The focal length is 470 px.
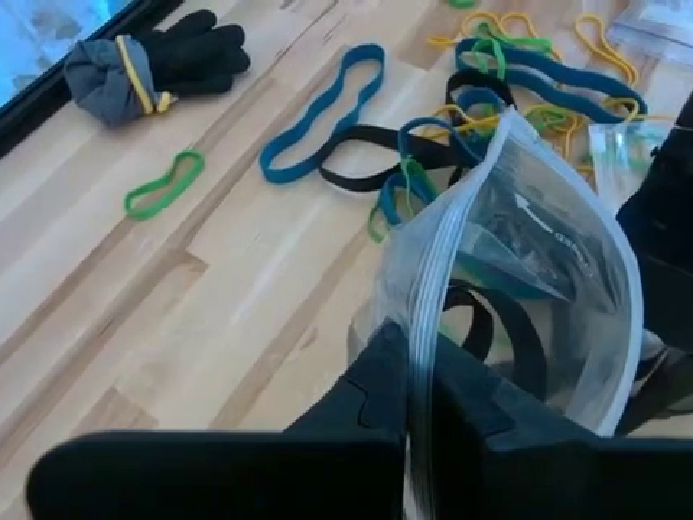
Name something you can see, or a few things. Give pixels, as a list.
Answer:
- clear bag (520,275)

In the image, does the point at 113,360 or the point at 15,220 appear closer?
the point at 113,360

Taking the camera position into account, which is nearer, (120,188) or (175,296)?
(175,296)

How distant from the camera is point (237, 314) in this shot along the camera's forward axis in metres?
0.318

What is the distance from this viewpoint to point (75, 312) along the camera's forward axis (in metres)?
0.329

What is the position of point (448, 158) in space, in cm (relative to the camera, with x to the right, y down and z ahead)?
(7.5, -7.5, 34.3)

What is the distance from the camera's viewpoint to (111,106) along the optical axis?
15.23 inches

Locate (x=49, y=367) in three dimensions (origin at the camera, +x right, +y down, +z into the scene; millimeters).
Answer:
(-198, 72, 311)

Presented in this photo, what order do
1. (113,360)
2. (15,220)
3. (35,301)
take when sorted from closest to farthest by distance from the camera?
(113,360)
(35,301)
(15,220)

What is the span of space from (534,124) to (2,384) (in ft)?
1.404

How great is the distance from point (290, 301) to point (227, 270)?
53 mm

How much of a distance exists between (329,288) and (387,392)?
252mm

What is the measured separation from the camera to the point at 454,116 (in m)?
0.370

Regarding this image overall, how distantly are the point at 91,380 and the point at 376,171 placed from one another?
24.8 centimetres

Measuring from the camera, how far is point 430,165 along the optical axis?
0.344 m

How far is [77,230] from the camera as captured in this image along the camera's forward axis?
1.185ft

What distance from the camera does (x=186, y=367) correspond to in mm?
303

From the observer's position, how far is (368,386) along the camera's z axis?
71 mm
